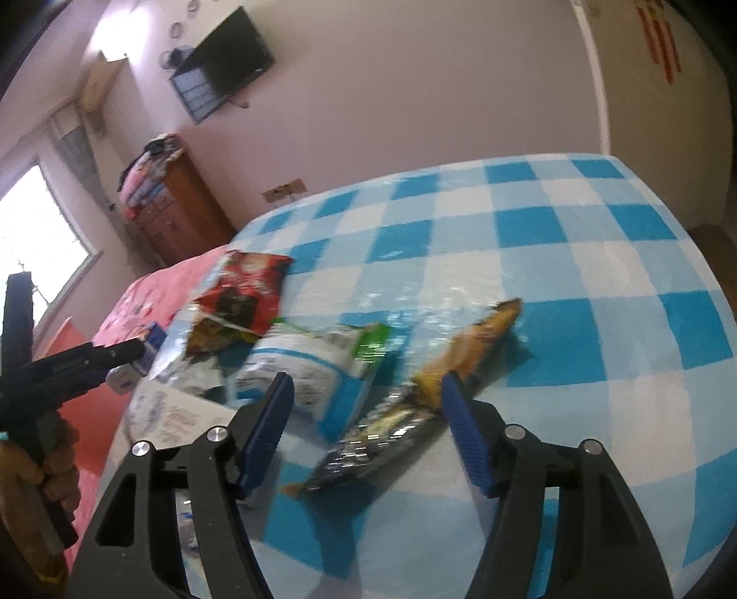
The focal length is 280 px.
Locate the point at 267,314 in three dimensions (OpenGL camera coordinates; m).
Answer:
(-0.088, -0.007, -0.231)

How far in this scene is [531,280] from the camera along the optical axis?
0.535 ft

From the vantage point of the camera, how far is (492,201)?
0.238 m

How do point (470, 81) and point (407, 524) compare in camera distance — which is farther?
point (470, 81)

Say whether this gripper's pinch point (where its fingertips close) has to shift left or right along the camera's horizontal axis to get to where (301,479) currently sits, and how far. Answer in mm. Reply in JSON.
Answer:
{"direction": "left", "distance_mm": 40}

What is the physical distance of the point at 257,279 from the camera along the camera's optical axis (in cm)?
24.6

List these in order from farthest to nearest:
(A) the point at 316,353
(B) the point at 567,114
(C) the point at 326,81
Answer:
(C) the point at 326,81 > (B) the point at 567,114 > (A) the point at 316,353

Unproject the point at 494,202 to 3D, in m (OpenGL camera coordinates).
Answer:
(0.115, 0.096, -0.234)

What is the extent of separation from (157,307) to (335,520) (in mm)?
912

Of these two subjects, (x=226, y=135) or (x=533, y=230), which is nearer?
(x=533, y=230)

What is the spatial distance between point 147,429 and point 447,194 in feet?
1.110

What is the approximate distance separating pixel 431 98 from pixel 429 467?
132.1cm

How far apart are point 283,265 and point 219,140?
1.757 meters

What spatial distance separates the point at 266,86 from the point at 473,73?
101.6 cm

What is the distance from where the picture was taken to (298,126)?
4.098 ft

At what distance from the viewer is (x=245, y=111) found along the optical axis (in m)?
1.221

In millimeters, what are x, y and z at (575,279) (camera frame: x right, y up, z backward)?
(132, 17, -148)

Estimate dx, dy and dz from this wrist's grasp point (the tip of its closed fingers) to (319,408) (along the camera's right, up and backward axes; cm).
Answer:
(-2.6, -1.3, -0.2)

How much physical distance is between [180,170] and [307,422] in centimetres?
214.8

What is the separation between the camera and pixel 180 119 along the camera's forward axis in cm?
130.3

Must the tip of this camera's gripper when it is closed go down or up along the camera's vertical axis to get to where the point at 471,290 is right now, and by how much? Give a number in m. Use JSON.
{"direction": "up", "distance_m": 0.047}

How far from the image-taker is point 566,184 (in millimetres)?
214

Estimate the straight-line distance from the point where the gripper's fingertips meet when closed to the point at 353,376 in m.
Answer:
0.018

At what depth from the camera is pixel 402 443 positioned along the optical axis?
0.120 metres

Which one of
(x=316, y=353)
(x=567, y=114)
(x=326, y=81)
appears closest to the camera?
(x=316, y=353)

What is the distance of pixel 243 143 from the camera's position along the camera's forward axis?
1.404 meters

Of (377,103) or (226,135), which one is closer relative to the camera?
(377,103)
